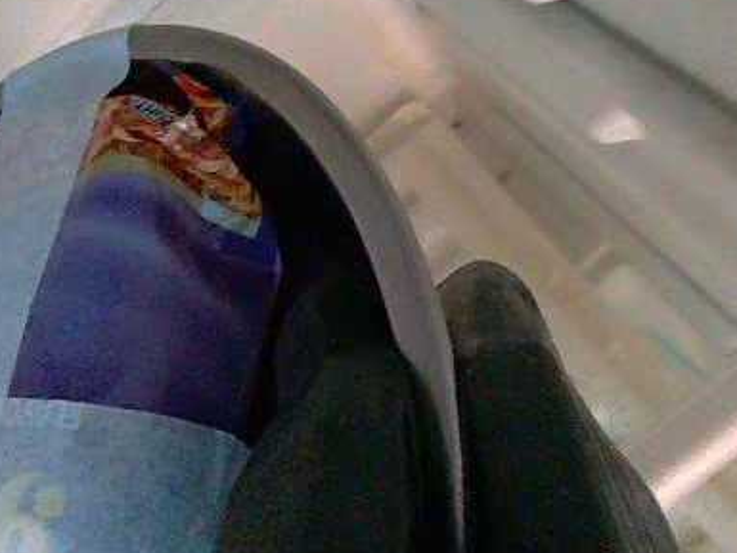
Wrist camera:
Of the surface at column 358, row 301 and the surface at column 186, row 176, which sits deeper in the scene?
surface at column 186, row 176
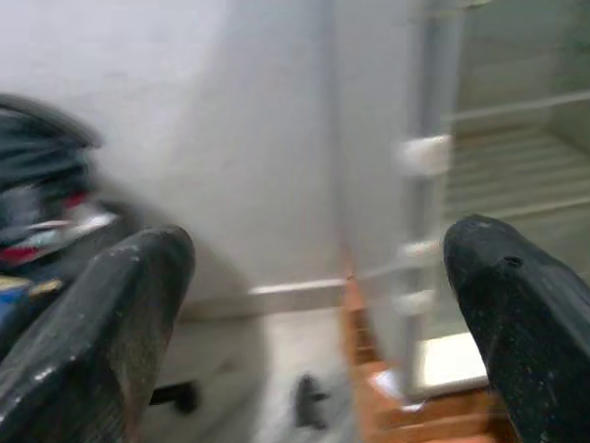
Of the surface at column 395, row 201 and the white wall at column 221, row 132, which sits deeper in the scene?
white wall at column 221, row 132
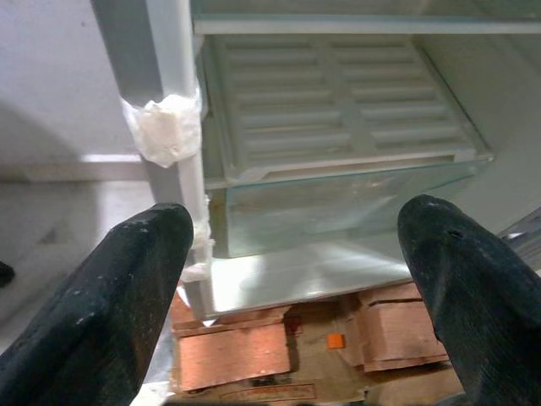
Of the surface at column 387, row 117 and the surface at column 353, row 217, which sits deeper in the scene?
surface at column 353, row 217
